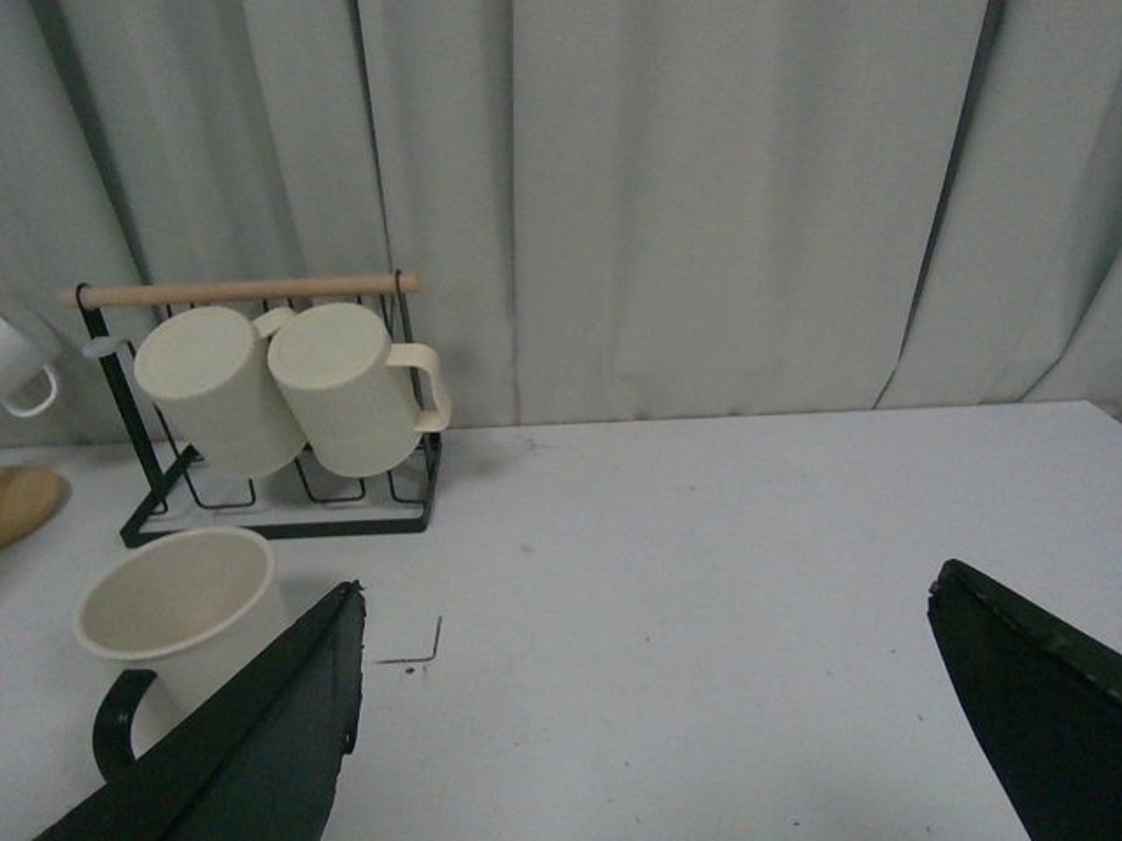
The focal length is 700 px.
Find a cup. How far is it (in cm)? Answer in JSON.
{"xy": [337, 367], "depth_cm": 42.1}
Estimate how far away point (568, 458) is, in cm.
60.1
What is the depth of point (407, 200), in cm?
50.2
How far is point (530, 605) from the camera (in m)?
0.454
